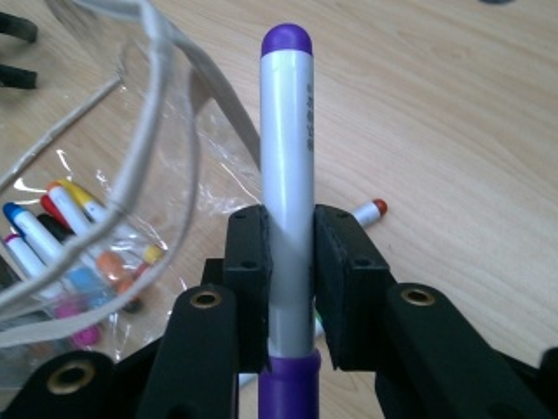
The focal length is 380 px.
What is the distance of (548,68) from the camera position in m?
0.352

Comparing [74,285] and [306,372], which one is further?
[74,285]

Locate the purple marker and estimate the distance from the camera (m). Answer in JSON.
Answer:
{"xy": [288, 138], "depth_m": 0.113}

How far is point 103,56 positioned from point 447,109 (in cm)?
35.6

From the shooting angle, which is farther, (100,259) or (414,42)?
(414,42)

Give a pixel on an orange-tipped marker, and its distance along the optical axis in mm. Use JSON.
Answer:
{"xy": [368, 210], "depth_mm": 302}

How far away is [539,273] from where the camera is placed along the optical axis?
11.28 inches

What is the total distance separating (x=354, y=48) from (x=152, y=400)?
39.3cm

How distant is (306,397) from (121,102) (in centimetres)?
36.8

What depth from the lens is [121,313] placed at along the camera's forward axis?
0.301 metres

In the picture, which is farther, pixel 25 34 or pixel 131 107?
pixel 25 34

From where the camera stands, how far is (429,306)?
71 mm

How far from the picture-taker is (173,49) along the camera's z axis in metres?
0.134

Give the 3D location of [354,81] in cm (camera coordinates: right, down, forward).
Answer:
(7.2, -12.3, 36.7)

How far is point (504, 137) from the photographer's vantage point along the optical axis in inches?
13.00

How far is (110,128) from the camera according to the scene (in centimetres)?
37.4

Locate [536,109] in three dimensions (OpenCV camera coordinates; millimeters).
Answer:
(220, -86, 337)

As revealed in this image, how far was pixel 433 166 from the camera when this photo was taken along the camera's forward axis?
0.326 meters

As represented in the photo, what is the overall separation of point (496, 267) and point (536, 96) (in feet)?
0.535

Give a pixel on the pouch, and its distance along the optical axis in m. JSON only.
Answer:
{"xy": [105, 175], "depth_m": 0.353}
